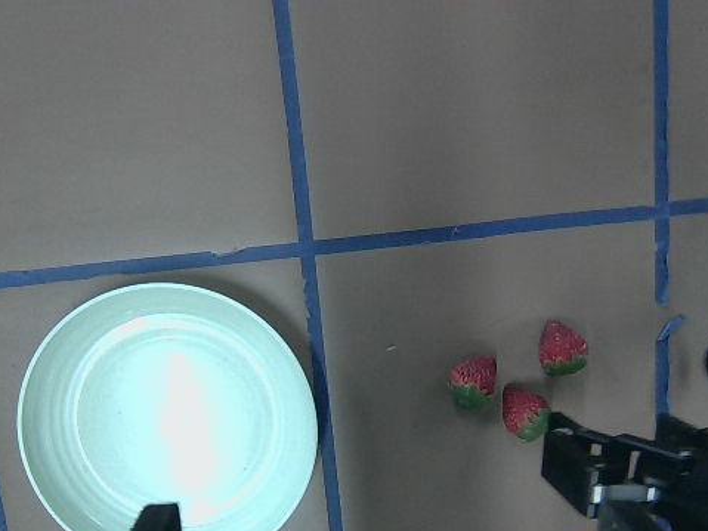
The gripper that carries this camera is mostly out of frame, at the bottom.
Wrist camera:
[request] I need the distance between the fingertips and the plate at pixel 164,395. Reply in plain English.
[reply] It's 33.6 cm.
